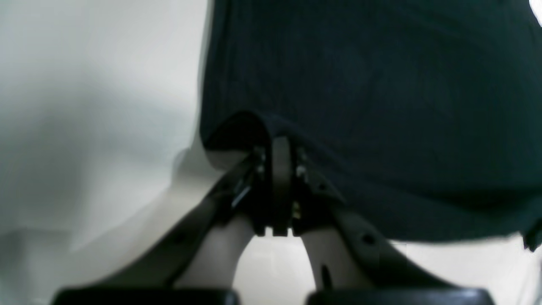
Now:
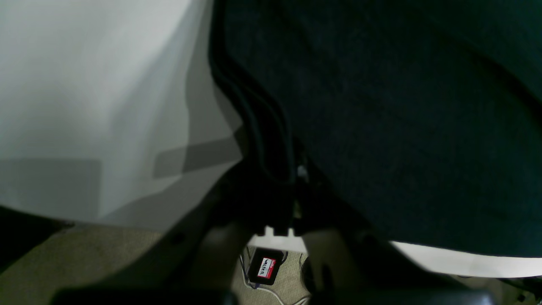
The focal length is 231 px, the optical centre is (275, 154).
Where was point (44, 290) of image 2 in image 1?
out of view
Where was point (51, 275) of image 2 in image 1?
out of view
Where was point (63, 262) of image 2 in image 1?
out of view
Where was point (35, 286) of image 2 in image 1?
out of view
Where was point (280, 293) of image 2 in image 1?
out of view
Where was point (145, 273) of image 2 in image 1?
on the gripper
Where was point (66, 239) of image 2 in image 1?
out of view
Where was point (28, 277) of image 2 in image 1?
out of view
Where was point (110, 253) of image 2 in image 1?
out of view
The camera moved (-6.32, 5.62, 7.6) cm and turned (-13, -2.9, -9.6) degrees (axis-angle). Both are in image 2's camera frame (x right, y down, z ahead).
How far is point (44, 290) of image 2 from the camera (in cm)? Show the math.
Same point in image 1: out of view, so can't triangulate
Depth by eye ≈ 75.7 cm
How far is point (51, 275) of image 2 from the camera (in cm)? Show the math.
Same point in image 1: out of view, so can't triangulate
Depth by eye ≈ 75.6 cm
